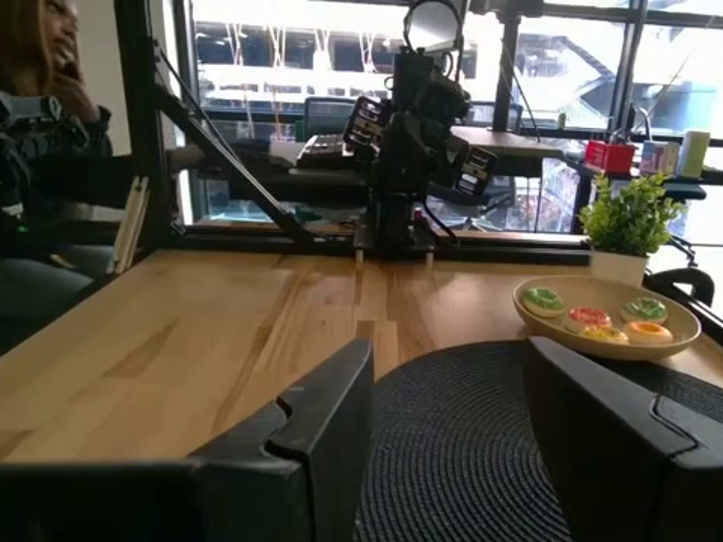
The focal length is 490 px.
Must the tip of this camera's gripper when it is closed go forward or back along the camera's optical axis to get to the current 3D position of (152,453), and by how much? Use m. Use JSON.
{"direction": "forward", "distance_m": 0.247}

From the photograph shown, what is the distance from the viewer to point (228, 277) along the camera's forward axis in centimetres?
67.7

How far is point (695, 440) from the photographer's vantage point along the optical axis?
0.187 ft

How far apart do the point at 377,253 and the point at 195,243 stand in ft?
0.92

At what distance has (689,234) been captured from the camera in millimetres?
3213

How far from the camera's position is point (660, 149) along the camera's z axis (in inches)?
86.86

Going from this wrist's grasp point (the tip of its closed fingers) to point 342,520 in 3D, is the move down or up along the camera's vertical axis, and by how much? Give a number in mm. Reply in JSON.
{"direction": "down", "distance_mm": 21}

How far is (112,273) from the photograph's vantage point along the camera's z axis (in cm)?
67.4

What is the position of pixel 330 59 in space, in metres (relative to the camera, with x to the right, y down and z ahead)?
(-0.198, -1.414, 3.299)

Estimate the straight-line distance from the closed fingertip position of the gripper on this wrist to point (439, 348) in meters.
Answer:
0.40

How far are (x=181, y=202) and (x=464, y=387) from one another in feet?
1.89

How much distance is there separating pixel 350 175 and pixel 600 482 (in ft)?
3.38

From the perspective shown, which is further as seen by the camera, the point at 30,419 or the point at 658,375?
the point at 658,375

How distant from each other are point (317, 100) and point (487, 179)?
9.390ft

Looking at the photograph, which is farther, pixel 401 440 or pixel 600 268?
pixel 600 268

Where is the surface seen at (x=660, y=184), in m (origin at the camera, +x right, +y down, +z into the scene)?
(0.376, -0.109, 0.578)

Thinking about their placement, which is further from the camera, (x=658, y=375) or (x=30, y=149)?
(x=30, y=149)

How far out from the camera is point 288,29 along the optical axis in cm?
327.3

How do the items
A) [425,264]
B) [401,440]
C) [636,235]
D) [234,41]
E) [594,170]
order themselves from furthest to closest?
[234,41]
[594,170]
[425,264]
[636,235]
[401,440]

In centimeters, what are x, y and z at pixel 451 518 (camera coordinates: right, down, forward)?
(5.5, 15.2, 29.5)

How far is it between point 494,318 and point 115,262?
50.1 cm

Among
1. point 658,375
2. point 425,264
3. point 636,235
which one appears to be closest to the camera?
point 658,375

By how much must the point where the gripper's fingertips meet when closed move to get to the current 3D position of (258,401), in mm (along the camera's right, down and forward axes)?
(-106, 88, 305)

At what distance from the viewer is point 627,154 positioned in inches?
84.45

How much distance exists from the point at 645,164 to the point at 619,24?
4.457 feet

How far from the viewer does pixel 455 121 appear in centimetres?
58.4

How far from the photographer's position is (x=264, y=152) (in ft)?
3.61
